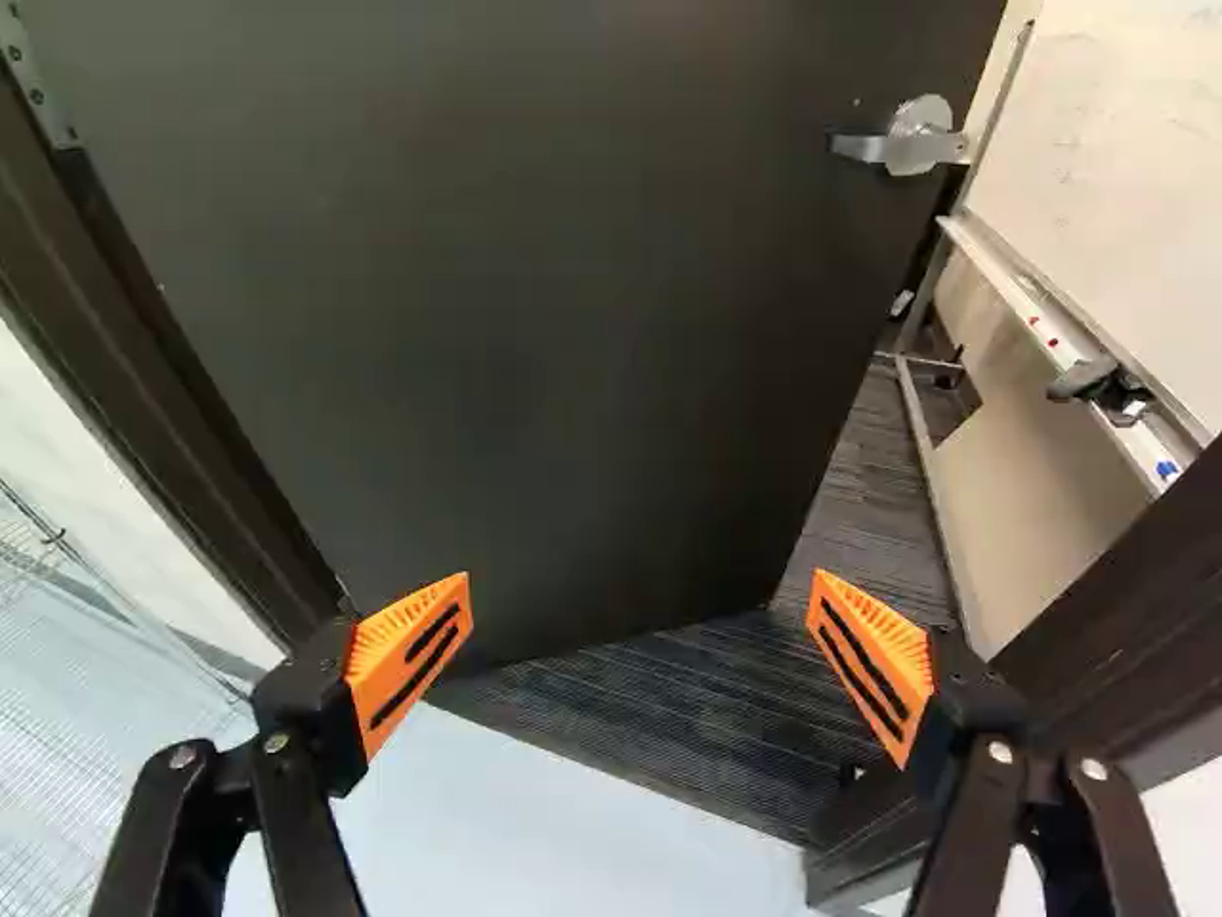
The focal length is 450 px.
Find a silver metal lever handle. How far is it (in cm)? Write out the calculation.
Pixel: (917, 142)
Opposite edges: (892, 118), (907, 177)
Span in pixels = sqrt((907 - 892)**2 + (177 - 118)**2) = 61 px
Physical span ~ 6.3 cm
Distance from the camera = focal length * physical span / span in pixels = 450 * 6.3 / 61 = 46.5 cm
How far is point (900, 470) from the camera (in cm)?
160.3
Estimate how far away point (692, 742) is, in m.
0.96
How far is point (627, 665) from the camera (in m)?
1.07
